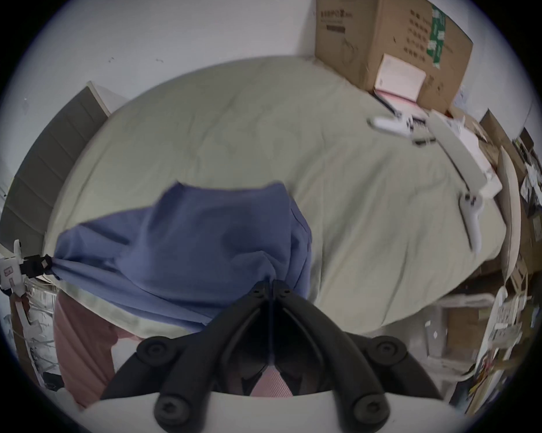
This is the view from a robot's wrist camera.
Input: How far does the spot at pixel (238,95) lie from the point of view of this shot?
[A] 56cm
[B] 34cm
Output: B
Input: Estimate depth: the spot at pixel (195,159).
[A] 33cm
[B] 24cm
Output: B
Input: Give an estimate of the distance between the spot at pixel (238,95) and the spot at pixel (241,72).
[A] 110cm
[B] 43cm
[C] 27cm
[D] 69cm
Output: C
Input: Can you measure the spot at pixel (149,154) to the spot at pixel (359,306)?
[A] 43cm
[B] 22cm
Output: A
